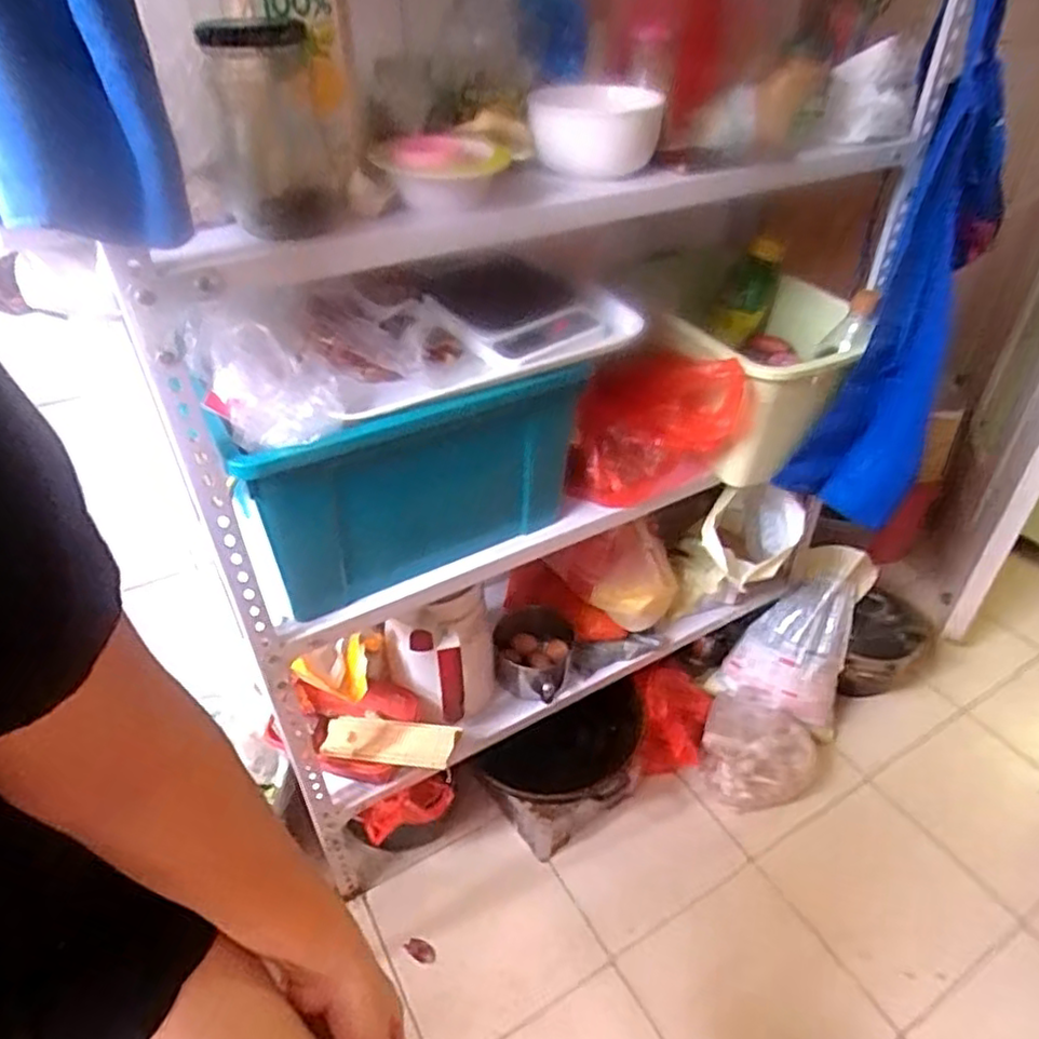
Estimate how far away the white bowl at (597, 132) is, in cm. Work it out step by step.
Edge pixels: (528, 126), (662, 126)
Physical size ≈ 14.6 cm
Apparent size = 662 - 528 = 134 px
Focal length ≈ 720 px
Distance = focal length · physical size / apparent size = 720 · 14.6 / 134 = 78.4 cm
